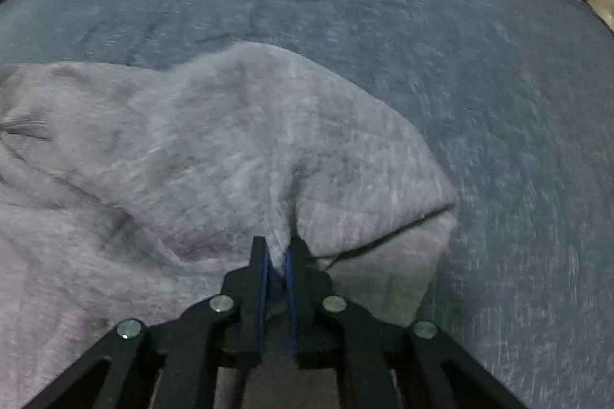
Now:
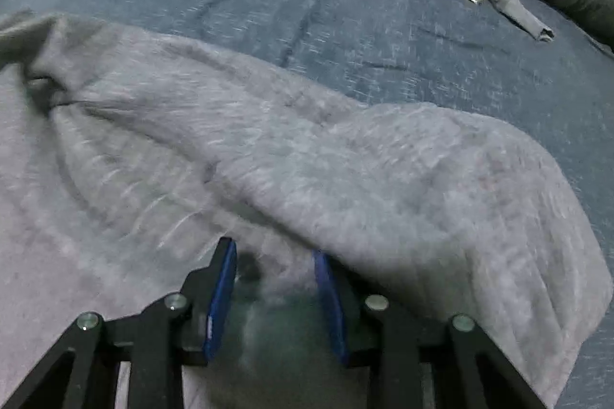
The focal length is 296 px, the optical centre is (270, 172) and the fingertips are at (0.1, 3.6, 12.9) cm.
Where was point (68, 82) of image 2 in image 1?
out of view
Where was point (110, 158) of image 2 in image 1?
[22, 160]
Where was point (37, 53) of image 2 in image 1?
out of view
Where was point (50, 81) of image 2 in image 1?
out of view
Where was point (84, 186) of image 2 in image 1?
[14, 187]
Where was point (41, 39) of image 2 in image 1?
out of view
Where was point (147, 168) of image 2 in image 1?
[41, 161]
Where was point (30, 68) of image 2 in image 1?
out of view
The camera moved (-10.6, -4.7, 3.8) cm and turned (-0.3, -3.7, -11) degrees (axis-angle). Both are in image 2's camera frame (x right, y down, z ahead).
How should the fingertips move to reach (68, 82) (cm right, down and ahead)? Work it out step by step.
In image 1: out of view, so can't triangulate
Depth by eye ≈ 18.2 cm
Right of the camera ≈ -15.6 cm
Down from the camera ≈ -7.0 cm
From the fingertips = (right, down, depth) - fingertips = (-15.6, -7.0, 18.2) - (0.1, 3.6, 12.9) = (-15.7, -10.6, 5.3) cm
Between the fingers? no
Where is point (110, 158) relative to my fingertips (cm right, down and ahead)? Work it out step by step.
In image 1: (22, 160)
Lens distortion: too large to triangulate
Depth by eye ≈ 15.9 cm
Right of the camera ≈ -9.7 cm
Down from the camera ≈ -0.9 cm
From the fingertips = (right, down, depth) - fingertips = (-9.7, -0.9, 15.9) - (0.1, 3.6, 12.9) = (-9.8, -4.5, 3.0) cm
Between the fingers? no
